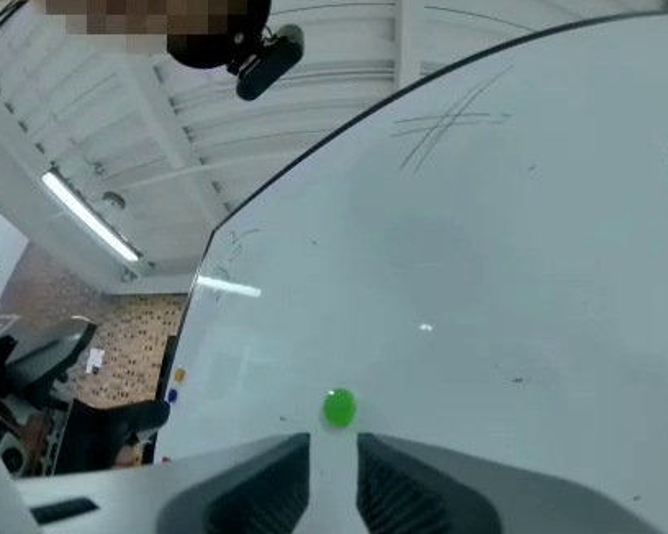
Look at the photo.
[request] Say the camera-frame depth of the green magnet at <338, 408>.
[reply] 17.5 cm
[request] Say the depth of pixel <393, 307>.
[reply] 19.6 cm
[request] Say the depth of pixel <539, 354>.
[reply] 11.6 cm
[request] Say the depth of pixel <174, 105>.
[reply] 136.8 cm
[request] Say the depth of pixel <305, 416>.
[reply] 19.0 cm
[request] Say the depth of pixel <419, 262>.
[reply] 20.2 cm
